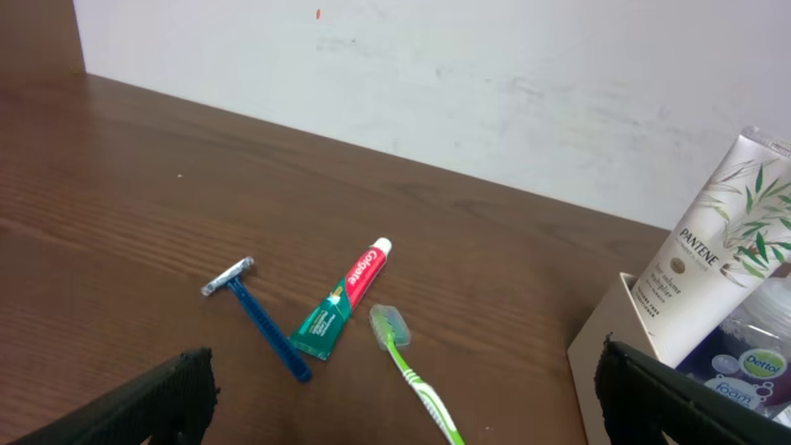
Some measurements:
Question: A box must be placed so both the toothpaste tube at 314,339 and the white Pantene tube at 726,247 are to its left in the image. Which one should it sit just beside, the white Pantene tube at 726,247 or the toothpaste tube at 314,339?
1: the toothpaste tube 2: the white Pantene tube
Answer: 2

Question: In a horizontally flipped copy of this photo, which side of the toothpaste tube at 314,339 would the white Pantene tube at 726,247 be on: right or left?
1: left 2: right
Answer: 1

